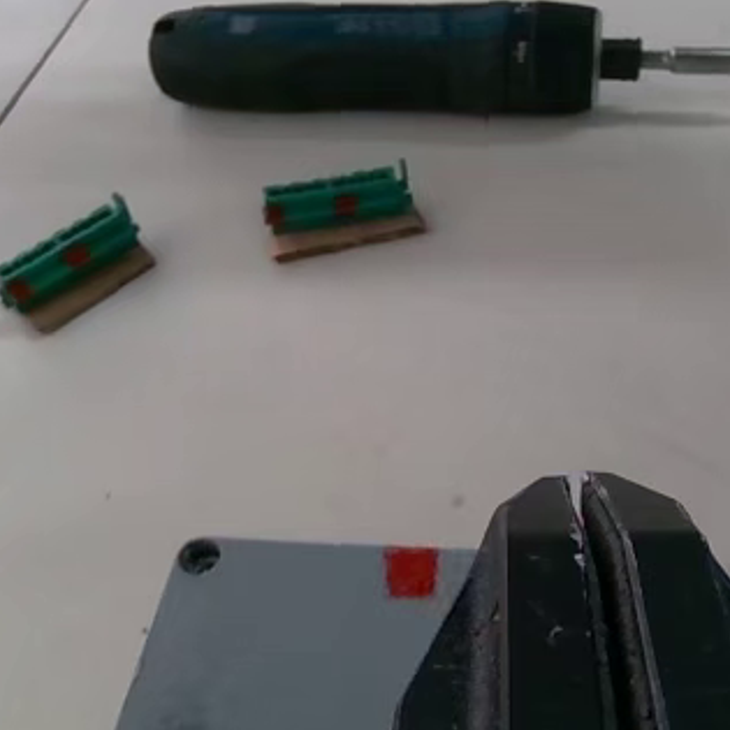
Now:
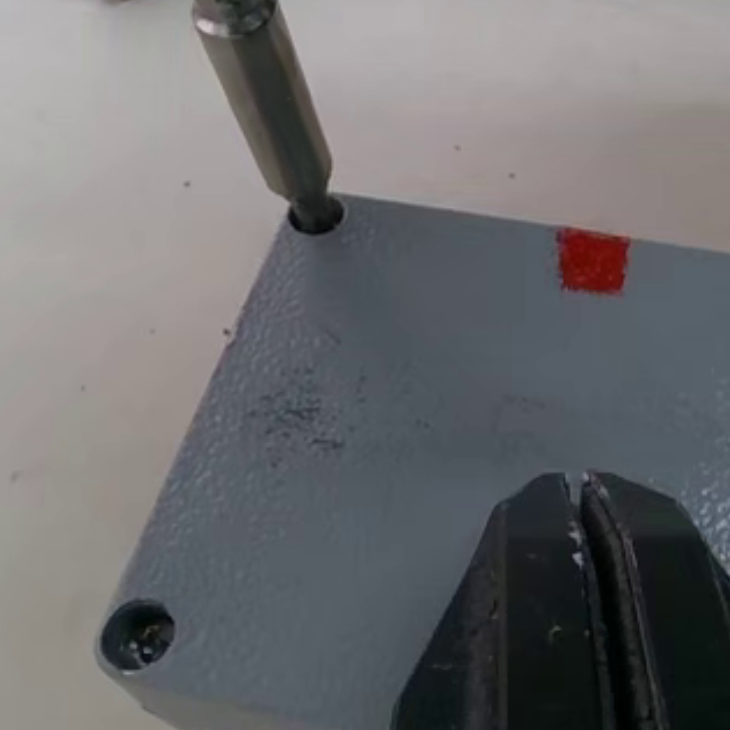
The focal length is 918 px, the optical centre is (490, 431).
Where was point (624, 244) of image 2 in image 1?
[435, 554]
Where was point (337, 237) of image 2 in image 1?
[214, 574]
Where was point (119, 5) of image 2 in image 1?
[42, 341]
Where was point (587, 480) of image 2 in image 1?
on the gripper
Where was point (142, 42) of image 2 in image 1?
[64, 373]
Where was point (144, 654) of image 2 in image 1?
out of view
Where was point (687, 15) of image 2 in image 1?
[517, 298]
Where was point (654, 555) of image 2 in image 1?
on the gripper
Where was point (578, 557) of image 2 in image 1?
on the gripper
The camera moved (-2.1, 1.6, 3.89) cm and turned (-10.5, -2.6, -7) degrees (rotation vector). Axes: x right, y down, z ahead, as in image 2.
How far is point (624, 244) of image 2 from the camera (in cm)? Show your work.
Match in image 1: (435, 554)
Lens distortion: small
Without the rotation = (435, 554) rotated by (10.5, 2.6, 7) degrees = (473, 380)
Parallax in x = 473 − 624 = -151 px
Pixels from centre = 473 − 490 = -17 px
Depth = (focal length × move right − pixels from centre × move ahead) ÷ parallax = (918 × (-2.1) − (-17) × 3.89) ÷ (-151) = (-1927.8 − (-66.13)) ÷ (-151) = -1861.67 ÷ (-151) = 12.3 cm
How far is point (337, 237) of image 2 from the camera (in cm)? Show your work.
Match in image 1: (214, 574)
Lens distortion: small
Without the rotation = (214, 574) rotated by (10.5, 2.6, 7) degrees = (256, 373)
Parallax in y = 373 − 237 = 136 px
Pixels from centre = 373 − 431 = -58 px
Depth = (focal length × move down − pixels from centre × move ahead) ÷ parallax = (918 × 1.6 − (-58) × 3.89) ÷ 136 = (1468.8 − (-225.62)) ÷ 136 = 1694.42 ÷ 136 = 12.5 cm
